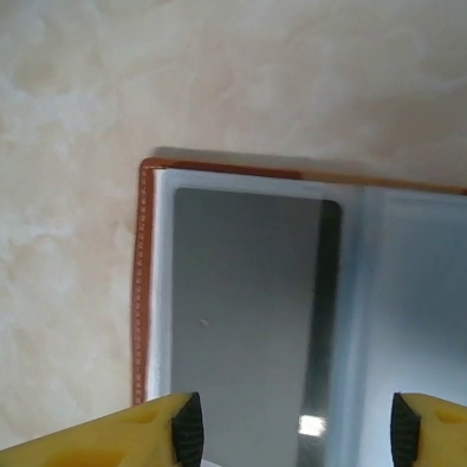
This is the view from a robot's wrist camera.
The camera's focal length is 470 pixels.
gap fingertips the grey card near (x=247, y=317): 4.5 cm
